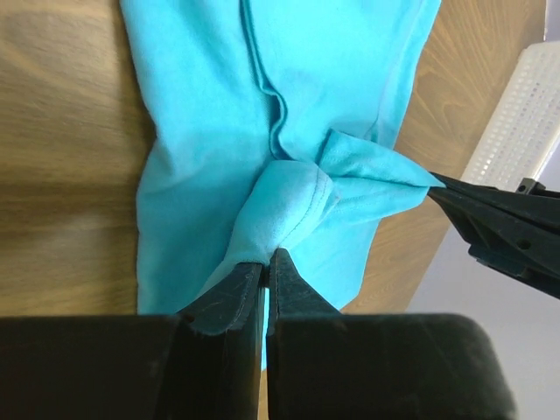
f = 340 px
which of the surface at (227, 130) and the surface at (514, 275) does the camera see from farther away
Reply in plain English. Of the surface at (227, 130) and the surface at (514, 275), the one sitting further away is the surface at (514, 275).
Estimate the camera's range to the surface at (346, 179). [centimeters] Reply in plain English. From the lens, the surface at (346, 179) is about 22.3 centimeters away.
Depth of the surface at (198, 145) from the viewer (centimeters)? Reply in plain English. The camera is separated from the surface at (198, 145) by 14.6 centimeters.
